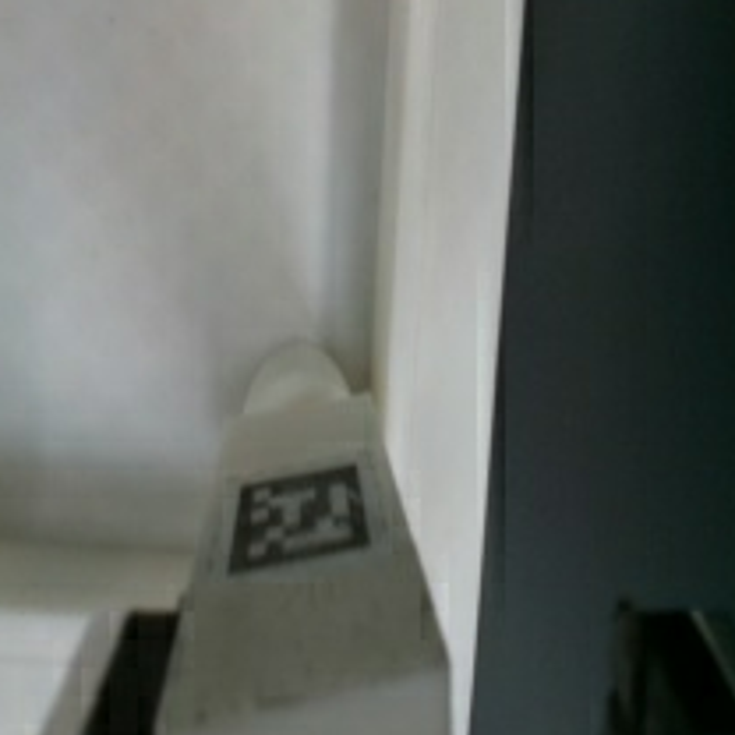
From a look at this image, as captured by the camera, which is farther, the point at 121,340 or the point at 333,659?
the point at 121,340

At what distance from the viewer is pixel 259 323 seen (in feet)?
0.484

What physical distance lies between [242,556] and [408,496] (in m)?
0.061

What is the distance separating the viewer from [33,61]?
5.24 inches

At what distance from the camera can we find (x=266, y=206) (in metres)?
0.145

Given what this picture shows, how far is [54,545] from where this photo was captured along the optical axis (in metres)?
0.146

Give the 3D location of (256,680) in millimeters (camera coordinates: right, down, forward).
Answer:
(-12, 19, 61)

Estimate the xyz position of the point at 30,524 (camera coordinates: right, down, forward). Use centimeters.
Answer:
(-8.6, 2.3, 14.4)

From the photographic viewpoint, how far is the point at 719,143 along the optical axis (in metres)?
0.167

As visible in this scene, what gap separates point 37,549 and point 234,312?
60 millimetres

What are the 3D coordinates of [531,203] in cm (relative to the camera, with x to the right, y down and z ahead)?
(4.7, -2.7, 16.0)

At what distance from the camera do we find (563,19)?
15.6 centimetres

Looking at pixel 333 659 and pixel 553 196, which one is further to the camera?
pixel 553 196

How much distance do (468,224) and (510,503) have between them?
0.062m

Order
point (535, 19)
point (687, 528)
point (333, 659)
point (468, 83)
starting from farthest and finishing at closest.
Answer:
point (687, 528) → point (535, 19) → point (468, 83) → point (333, 659)

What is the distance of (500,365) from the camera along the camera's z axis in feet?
0.539

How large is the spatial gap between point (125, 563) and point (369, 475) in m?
0.082

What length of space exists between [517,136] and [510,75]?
0.032 metres

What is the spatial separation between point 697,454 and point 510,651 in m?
0.070

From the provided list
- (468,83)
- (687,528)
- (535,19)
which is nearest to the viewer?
(468,83)

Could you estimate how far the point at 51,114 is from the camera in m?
0.135

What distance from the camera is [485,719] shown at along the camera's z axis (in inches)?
6.92

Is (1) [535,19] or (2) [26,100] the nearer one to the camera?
(2) [26,100]
